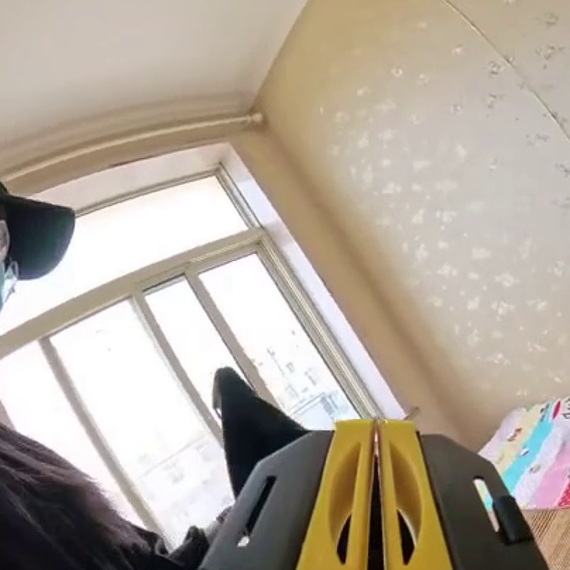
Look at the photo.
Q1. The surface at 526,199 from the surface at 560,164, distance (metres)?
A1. 0.22

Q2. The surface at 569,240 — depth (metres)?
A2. 1.41

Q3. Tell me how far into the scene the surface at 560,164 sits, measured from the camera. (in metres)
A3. 1.38

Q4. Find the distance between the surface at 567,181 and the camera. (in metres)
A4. 1.37

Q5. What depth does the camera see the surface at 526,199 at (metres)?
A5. 1.53

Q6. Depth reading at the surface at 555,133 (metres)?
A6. 1.37

